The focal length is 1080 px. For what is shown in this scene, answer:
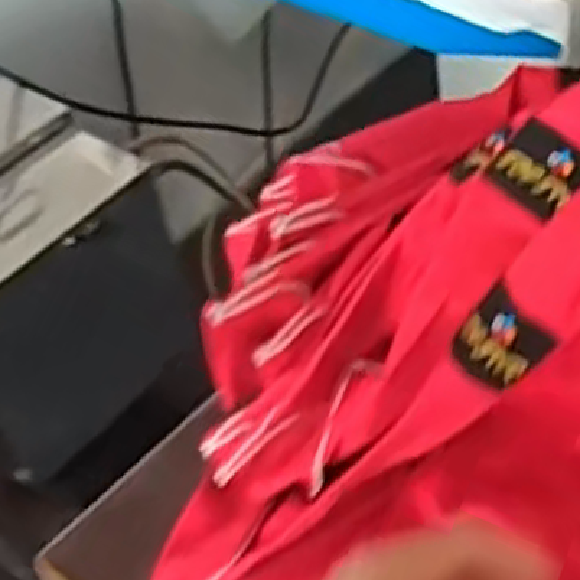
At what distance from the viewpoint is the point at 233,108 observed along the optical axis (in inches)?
81.15

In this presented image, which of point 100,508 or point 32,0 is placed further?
point 32,0

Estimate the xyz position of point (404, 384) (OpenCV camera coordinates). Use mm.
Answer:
(69, 56, 641)

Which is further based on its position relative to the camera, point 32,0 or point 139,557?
point 32,0

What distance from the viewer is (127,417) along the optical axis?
1434 mm

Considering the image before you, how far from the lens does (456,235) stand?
0.642 metres

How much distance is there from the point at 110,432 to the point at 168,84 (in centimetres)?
80.3

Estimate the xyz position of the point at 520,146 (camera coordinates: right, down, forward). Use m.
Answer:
(0.140, -0.087, 0.641)

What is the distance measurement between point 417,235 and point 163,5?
4.487 feet

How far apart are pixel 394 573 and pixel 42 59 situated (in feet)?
5.214

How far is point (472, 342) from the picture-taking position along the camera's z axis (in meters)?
0.607

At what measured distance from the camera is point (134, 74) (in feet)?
6.449

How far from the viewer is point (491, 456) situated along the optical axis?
68.7 centimetres

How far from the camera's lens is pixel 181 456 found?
861 mm

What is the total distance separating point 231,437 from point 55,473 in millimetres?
703

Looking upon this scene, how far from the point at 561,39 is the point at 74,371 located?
2.414 feet

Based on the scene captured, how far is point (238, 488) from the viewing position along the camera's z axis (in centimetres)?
76.0

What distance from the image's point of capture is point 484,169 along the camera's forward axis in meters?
0.656

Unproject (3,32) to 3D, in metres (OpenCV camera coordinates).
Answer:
(-0.456, -0.416, 1.784)

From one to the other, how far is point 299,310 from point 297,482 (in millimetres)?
132
